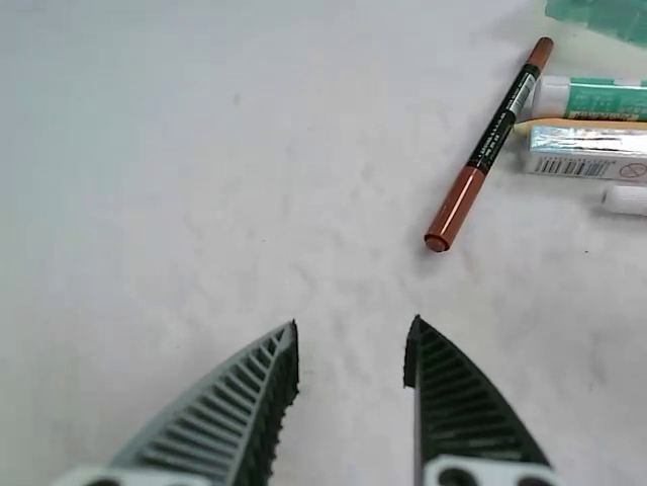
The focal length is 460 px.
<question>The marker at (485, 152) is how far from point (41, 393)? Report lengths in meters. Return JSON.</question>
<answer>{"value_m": 0.220}</answer>
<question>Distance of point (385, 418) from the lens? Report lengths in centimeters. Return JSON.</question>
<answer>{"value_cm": 16.7}</answer>
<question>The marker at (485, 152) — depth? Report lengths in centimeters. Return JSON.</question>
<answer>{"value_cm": 20.7}</answer>
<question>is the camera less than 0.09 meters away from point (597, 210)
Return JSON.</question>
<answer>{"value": false}</answer>
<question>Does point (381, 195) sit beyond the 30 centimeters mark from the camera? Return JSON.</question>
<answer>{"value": false}</answer>
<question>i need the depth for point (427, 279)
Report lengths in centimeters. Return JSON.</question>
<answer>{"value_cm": 19.2}</answer>
